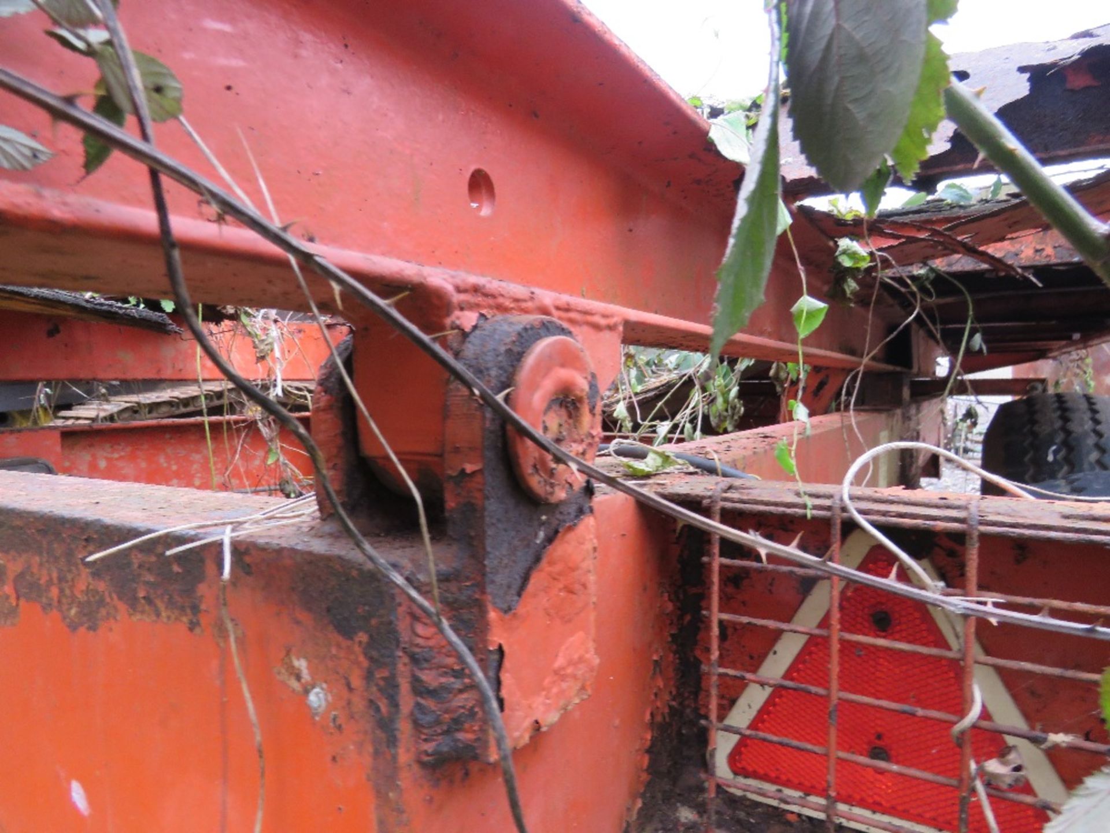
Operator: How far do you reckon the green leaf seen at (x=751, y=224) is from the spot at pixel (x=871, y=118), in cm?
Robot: Roughly 3.3 cm.
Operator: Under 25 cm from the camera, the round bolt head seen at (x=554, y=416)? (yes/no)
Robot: No
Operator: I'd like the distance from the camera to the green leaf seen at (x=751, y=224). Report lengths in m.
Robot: About 0.173 m from the camera.
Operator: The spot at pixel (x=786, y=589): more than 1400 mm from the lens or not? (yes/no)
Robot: No
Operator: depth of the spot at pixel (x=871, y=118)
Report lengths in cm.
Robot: It's roughly 16.8 cm from the lens.
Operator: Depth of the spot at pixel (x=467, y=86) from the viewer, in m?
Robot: 0.391 m or so.
